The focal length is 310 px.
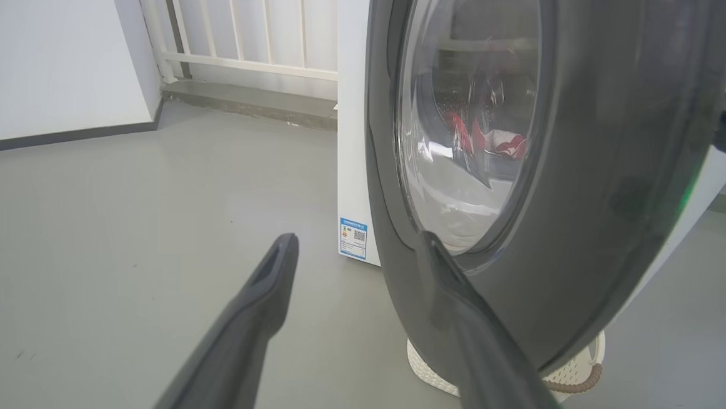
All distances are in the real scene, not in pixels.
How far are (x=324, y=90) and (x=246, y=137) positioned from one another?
0.39 metres

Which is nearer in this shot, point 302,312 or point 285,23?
point 302,312

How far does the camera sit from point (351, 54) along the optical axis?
1.523 feet

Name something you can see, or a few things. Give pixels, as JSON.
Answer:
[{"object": "white wall", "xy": [38, 47]}]

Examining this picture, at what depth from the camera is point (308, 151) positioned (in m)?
1.17

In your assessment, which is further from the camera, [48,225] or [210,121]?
[210,121]

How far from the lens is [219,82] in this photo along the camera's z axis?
1466 millimetres

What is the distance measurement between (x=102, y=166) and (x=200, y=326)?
877 millimetres

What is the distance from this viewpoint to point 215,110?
1.44m

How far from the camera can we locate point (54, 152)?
3.781 ft

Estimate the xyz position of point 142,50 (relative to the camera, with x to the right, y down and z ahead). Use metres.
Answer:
(-0.926, -0.645, 1.200)

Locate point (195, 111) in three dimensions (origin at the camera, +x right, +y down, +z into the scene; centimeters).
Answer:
(-81.7, -45.6, 144.4)

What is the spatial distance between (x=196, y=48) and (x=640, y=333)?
1781mm

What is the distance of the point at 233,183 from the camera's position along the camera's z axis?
99.3 cm

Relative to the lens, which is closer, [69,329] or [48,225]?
[69,329]

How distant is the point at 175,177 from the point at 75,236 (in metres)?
0.32

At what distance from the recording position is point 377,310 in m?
0.64

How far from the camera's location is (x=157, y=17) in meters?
1.25
